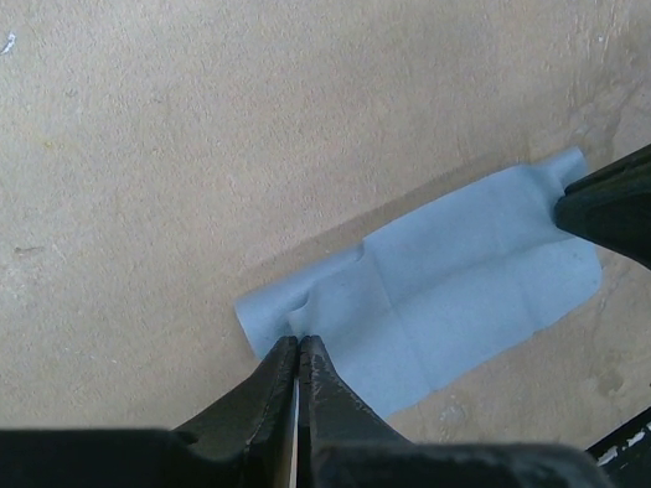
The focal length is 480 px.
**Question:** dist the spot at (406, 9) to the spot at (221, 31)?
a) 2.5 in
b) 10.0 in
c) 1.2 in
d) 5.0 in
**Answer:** a

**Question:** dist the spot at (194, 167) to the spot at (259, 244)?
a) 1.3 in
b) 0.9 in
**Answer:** a

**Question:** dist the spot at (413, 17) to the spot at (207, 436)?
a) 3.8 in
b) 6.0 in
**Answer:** b

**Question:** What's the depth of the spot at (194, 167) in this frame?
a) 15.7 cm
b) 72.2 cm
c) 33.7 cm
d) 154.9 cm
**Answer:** a

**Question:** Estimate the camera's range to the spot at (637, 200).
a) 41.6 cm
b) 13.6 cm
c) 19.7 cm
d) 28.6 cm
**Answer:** b

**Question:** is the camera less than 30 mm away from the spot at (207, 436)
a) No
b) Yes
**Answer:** a

